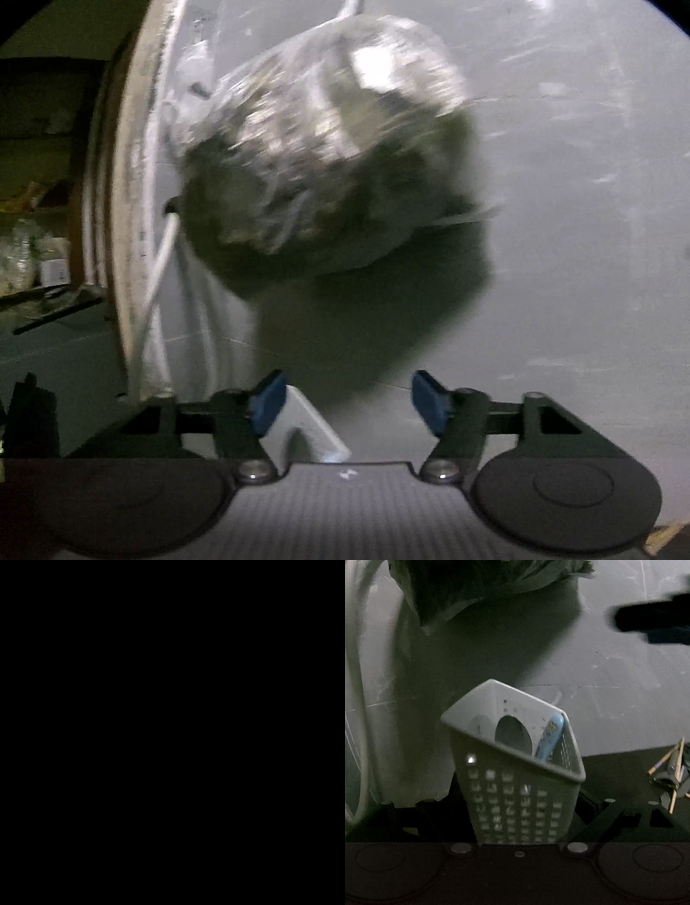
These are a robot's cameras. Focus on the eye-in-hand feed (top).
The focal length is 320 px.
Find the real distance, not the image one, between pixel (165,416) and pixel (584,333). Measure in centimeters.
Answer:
33.4 cm.
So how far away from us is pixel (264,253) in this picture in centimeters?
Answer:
25.5 cm.
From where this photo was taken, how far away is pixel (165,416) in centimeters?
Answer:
7.2 cm.
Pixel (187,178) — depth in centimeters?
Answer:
23.5 cm.
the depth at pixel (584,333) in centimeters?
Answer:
25.8 cm.
